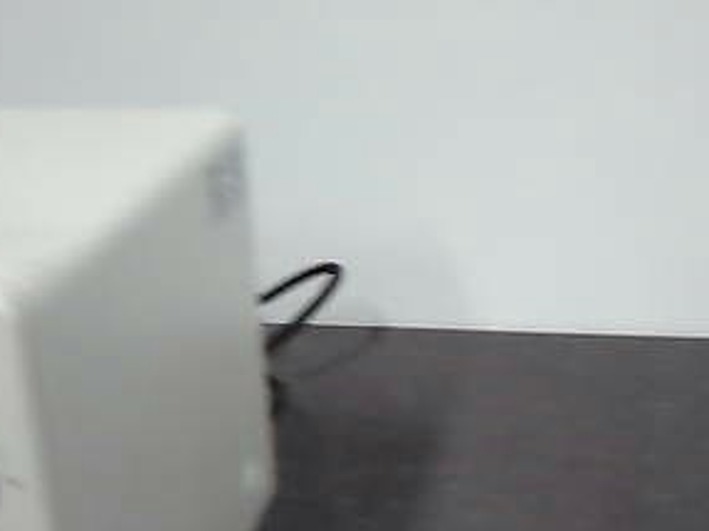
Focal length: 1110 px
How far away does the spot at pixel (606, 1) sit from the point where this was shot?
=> The spot at pixel (606, 1) sits about 0.664 metres away.
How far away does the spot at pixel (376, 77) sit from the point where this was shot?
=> The spot at pixel (376, 77) sits about 0.705 metres away.
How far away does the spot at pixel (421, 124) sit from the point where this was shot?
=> The spot at pixel (421, 124) sits about 0.709 metres away.
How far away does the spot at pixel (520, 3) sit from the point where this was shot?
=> The spot at pixel (520, 3) sits about 0.674 metres away.
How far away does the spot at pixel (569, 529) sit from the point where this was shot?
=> The spot at pixel (569, 529) sits about 0.520 metres away.
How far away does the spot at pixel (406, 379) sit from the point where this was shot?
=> The spot at pixel (406, 379) sits about 0.683 metres away.
